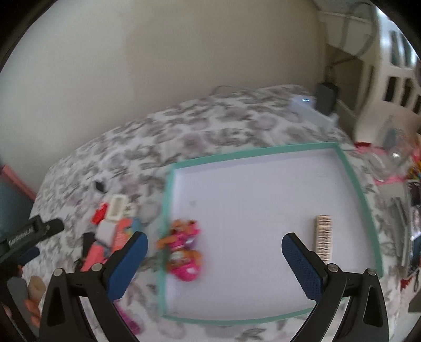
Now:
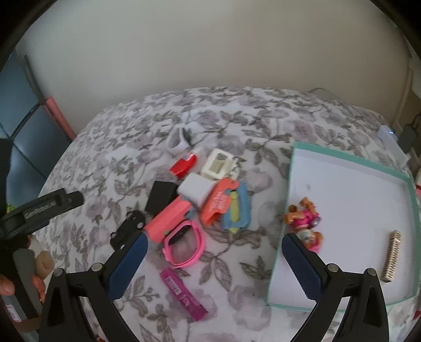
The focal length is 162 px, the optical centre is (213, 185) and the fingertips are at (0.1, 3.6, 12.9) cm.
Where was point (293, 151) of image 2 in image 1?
[173, 174]
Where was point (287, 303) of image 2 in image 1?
[192, 316]
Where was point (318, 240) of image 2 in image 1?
[194, 258]
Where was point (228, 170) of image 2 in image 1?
[123, 210]
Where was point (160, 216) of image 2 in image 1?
[87, 261]
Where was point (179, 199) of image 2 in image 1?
[94, 246]
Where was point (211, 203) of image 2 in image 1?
[115, 242]
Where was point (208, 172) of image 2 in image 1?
[109, 217]
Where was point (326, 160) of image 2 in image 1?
[213, 167]
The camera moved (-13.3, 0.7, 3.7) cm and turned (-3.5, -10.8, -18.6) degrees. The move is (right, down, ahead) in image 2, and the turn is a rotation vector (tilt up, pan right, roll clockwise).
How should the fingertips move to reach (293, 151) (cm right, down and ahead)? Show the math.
Same point in image 1: (173, 174)
Lens distortion: too large to triangulate
Depth by eye ≈ 22.0 cm
Right of the camera ≈ 12.1 cm
Down from the camera ≈ -5.1 cm
Offset = (right, down, depth) - fingertips = (12.1, -5.1, 22.0) - (0.1, 3.6, 12.9) = (12.0, -8.7, 9.1) cm
If I closed now, would that point be between the fingertips? no
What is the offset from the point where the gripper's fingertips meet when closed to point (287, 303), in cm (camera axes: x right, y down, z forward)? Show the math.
Same point in image 1: (192, 316)
Lens distortion: too large to triangulate
Depth by eye ≈ 13.8 cm
Right of the camera ≈ 8.7 cm
Down from the camera ≈ 14.0 cm
Offset = (right, down, depth) - fingertips = (8.7, 14.0, 13.8) - (0.1, 3.6, 12.9) = (8.6, 10.4, 0.9) cm
If I closed now, would that point be between the fingertips? no
